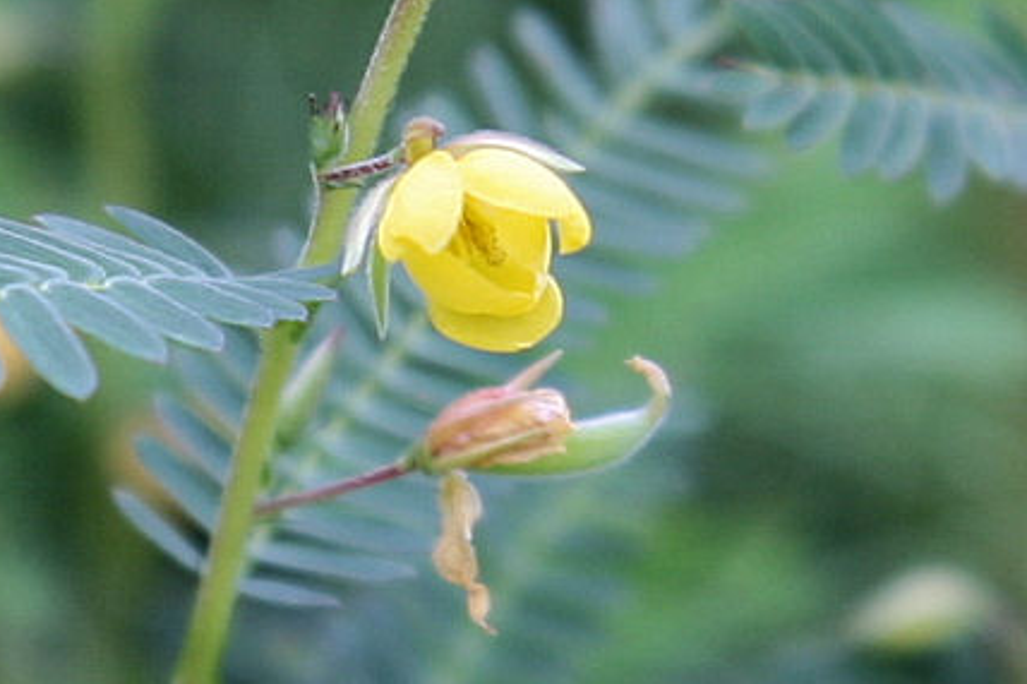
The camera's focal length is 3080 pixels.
Operator: How wide is the curved seed pod at (603, 433), for grasping purposes? Use cm. Number only.
Robot: 0.4
Operator: I'm about to grab the yellow flower at (483, 241). How wide is it? Use cm. Number only.
Robot: 1.7
